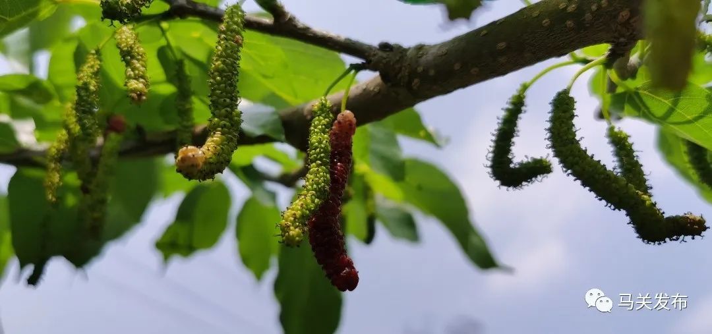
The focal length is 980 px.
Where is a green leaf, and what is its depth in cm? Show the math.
Position in the image: (444, 207)
Edge pixels: (406, 160), (494, 267)
Size in pixels = √((494 − 406)² + (267 − 160)²) = 139 px
Actual size ≈ 9.0 cm
Distance = focal length × actual size / size in pixels = 980 × 9.0 / 139 = 63.5 cm
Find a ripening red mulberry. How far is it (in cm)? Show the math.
Position in the image: (332, 210)
Edge pixels: (332, 284), (343, 112)
Size in pixels = √((343 − 332)² + (284 − 112)²) = 172 px
Actual size ≈ 7.3 cm
Distance = focal length × actual size / size in pixels = 980 × 7.3 / 172 = 41.6 cm
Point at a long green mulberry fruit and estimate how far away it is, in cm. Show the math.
Position in the image: (613, 182)
Edge pixels: (549, 121), (677, 239)
Size in pixels = √((677 − 549)² + (239 − 121)²) = 174 px
Actual size ≈ 7.7 cm
Distance = focal length × actual size / size in pixels = 980 × 7.7 / 174 = 43.4 cm
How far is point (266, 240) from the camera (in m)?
0.660
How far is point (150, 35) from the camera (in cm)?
55.9
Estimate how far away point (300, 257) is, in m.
0.608
